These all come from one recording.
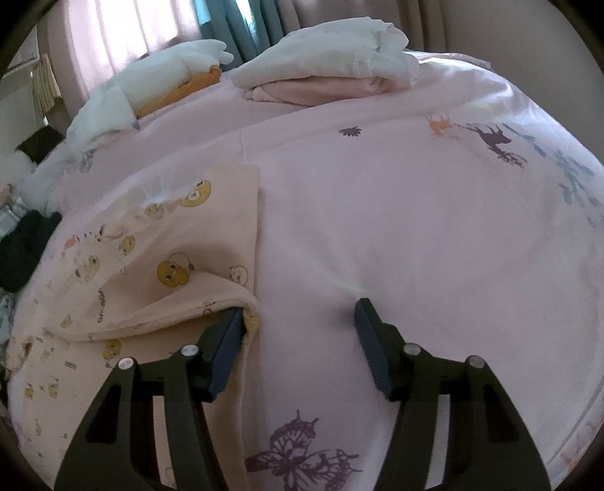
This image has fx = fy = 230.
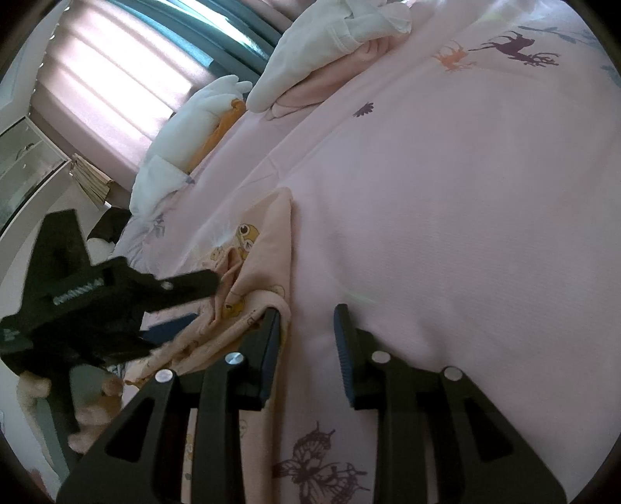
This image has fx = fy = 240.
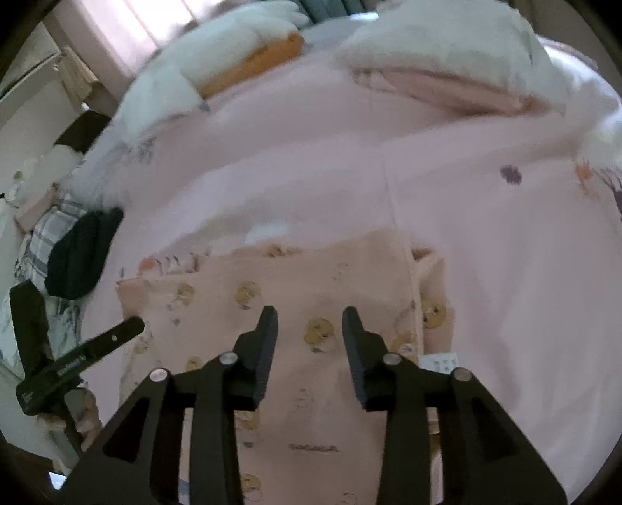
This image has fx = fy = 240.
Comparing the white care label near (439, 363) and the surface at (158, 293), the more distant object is the surface at (158, 293).
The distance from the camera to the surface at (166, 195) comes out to 40.8 cm.
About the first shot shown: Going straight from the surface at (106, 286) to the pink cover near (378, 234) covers 19.7 cm.
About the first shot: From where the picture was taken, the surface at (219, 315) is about 11.1 cm away.
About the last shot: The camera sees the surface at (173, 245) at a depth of 30.1 cm.
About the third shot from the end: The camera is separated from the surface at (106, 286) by 12.7 cm.
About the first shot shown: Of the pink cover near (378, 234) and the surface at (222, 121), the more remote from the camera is the surface at (222, 121).
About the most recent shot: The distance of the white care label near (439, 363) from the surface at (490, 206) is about 13.8 cm.
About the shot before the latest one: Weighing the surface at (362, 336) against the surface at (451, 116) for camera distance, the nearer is the surface at (362, 336).
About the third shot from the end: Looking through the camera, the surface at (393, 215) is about 13.9 cm away.
